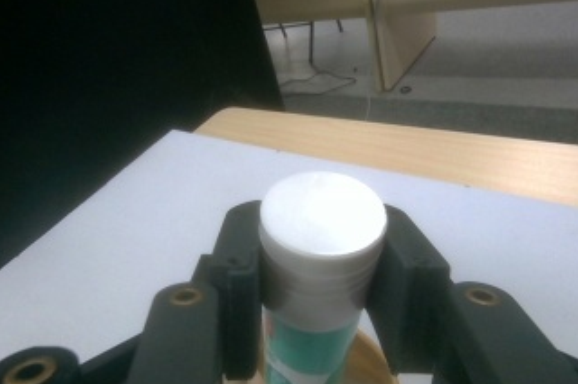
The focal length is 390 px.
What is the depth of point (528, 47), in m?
1.761
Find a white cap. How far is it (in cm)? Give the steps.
Position in the image: (322, 210)
Endpoints: (264, 250), (380, 250)
Apparent size = 380 - 264 = 116 px
True size ≈ 2.4 cm
Distance from the camera = focal length · true size / apparent size = 390 · 2.4 / 116 = 8.1 cm
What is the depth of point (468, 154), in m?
0.372
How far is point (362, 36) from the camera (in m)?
2.363
